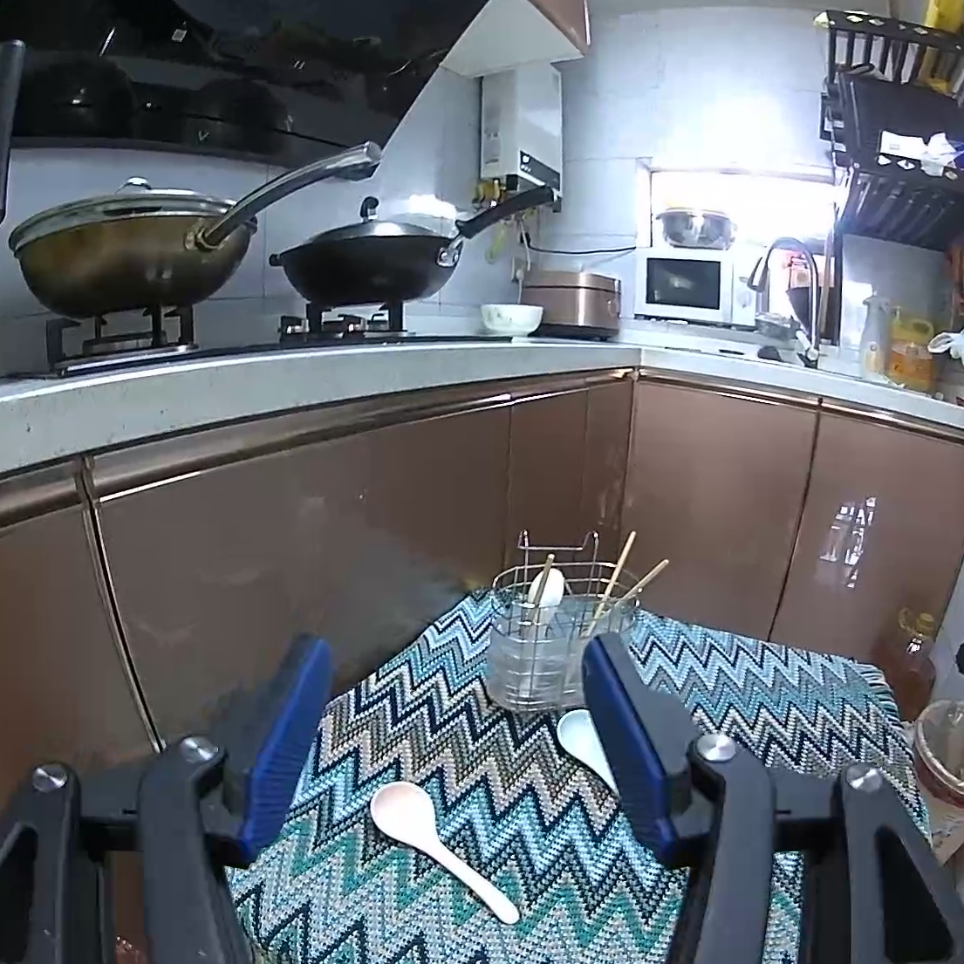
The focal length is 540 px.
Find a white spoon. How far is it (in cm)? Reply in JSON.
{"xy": [404, 810], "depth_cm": 36.9}
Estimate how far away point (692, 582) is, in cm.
125.0
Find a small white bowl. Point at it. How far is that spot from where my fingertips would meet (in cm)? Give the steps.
Where the fingertips would meet: pixel (456, 642), depth ≈ 13.1 cm
Small white bowl: pixel (501, 318), depth ≈ 143.0 cm
Forward = object depth - fingertip depth = 143.0 - 13.1 = 129.9 cm
Right of the fingertips ≈ 12.2 cm
Down from the fingertips ≈ -54.8 cm
Total distance = √(forward² + right² + down²) = √(129.9² + 12.2² + (-54.8)²) = 141.5 cm
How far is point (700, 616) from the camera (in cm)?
125.9
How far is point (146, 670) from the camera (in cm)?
35.5
